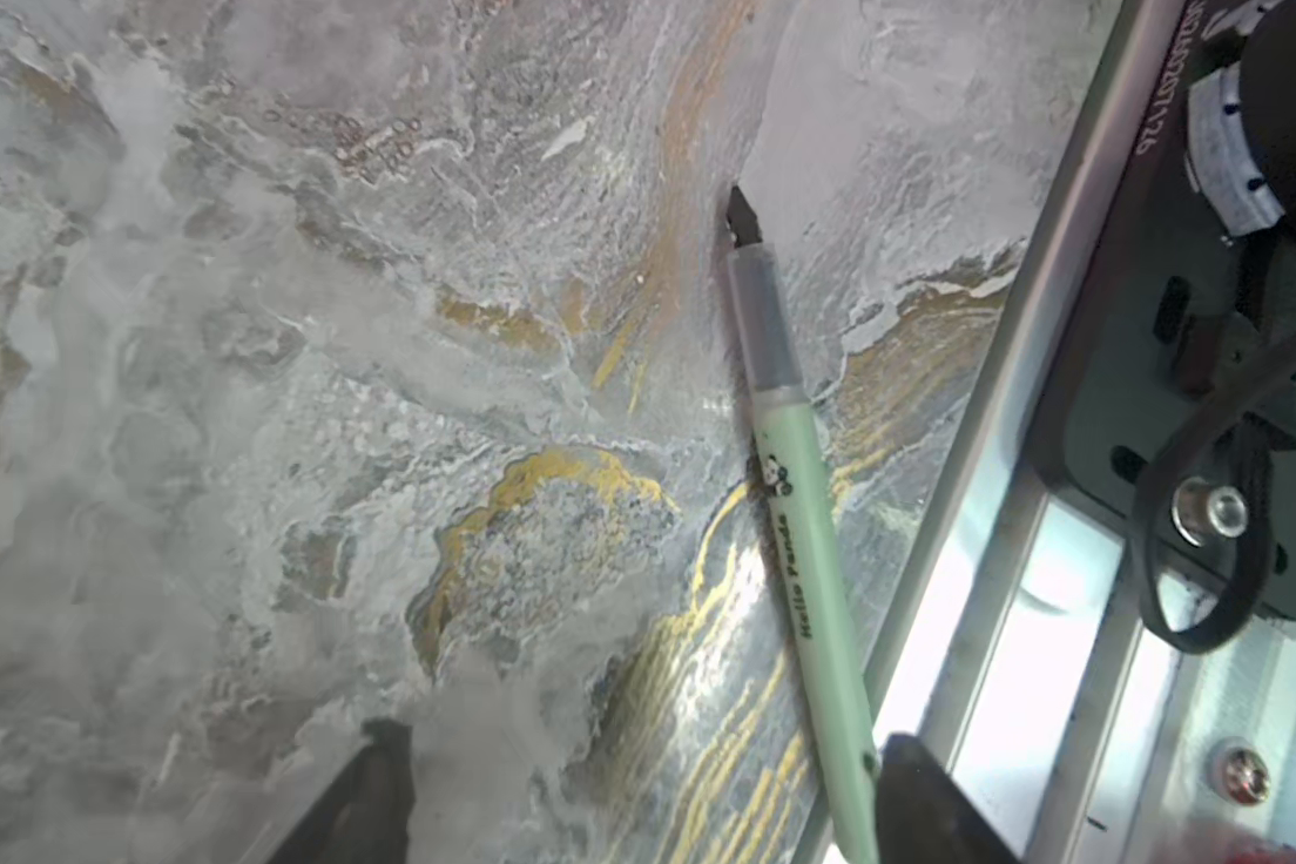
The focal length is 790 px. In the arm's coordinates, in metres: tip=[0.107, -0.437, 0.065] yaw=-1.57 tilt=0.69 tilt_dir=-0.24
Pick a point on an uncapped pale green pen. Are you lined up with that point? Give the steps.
Uncapped pale green pen: at (804, 530)
Spot straight below the gripper: (578, 684)
Offset right in the image ~ 0.042 m
Offset up in the image ~ 0.026 m
Image right, in the arm's axes = (cos(yaw), sin(yaw)) = (cos(-1.57), sin(-1.57)) = (0.001, -1.000)
Image up, in the arm's axes = (-sin(yaw), cos(yaw)) = (1.000, 0.001)
Move = offset right * image right + offset up * image up = 0.042 * (0.001, -1.000) + 0.026 * (1.000, 0.001) = (0.026, -0.042) m
New position = tip + move = (0.107, -0.437) + (0.026, -0.042) = (0.133, -0.479) m
Distance to move = sqrt(0.026**2 + (-0.042)**2) = 0.049 m
Lined up (within 0.02 m)? 0.049 >= 0.02, so no
